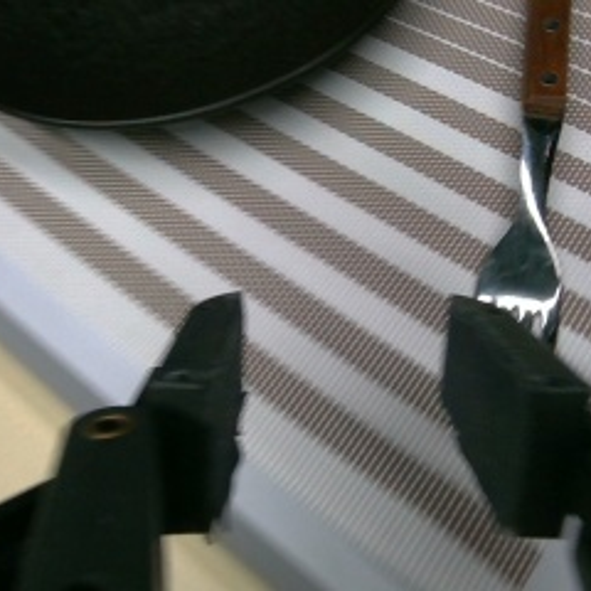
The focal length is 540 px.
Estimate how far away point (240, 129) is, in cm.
19.6
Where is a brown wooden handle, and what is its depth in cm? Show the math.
Pixel: (545, 92)
Endpoints: (524, 58), (566, 60)
Size in pixels = √((566 − 524)² + (60 − 58)²) = 42 px
Physical size ≈ 1.3 cm
Depth = focal length × physical size ÷ size in pixels = 540 × 1.3 ÷ 42 = 16.7 cm
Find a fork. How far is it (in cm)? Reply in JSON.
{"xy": [520, 277], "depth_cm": 16.1}
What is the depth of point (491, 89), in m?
0.19
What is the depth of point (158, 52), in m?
0.20
